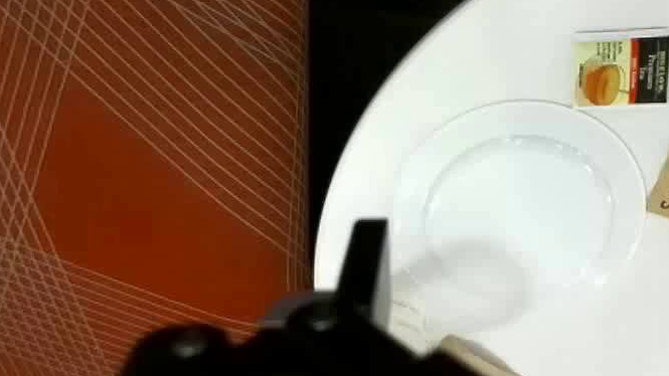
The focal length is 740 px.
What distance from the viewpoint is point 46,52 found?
79.8 cm

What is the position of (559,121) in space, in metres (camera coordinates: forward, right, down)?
(0.493, 0.155, -0.046)

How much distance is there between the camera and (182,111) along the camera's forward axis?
82.6 centimetres

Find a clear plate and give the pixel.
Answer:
(517, 204)

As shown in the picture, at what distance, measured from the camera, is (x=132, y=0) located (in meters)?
0.768

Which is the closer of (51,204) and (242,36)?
(242,36)

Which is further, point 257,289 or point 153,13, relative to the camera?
point 257,289

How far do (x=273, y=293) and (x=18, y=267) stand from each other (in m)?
0.291

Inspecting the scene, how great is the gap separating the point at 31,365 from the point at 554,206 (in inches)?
29.31

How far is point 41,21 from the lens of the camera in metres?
0.784

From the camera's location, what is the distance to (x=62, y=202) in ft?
2.893

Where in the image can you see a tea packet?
[623, 67]

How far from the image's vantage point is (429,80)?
0.489 m

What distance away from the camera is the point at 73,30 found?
2.579 ft

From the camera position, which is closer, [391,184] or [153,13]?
[391,184]

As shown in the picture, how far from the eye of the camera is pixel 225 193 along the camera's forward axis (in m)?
0.875

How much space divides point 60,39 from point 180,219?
0.763 ft

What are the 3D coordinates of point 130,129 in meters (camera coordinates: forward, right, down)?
(0.836, -0.215, -0.064)

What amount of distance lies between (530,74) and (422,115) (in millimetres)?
79
